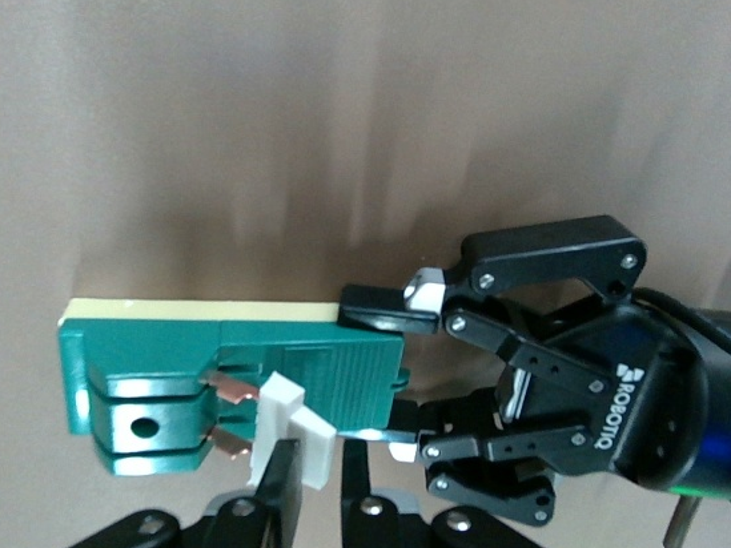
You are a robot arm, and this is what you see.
Does the gap between the lens and the white lever seen at (293,435) exceed 2 inches? True or false? True.
If you measured straight from the surface at (388,405) to the surface at (211,4) with a ruler, what would you get in inches? A rough figure will do. 6
Calculate the distance from the white lever seen at (293,435) to the surface at (340,229). [inches] A rough figure will do. 3
Camera-to-surface at (282,97) range in inches? A rough figure will do. 7
Answer this for the image: the surface at (388,405) closer to the camera than the surface at (211,4)? True or false? False.
Determine the distance from the surface at (461,448) to the surface at (282,97). [inches] A rough figure will do. 6
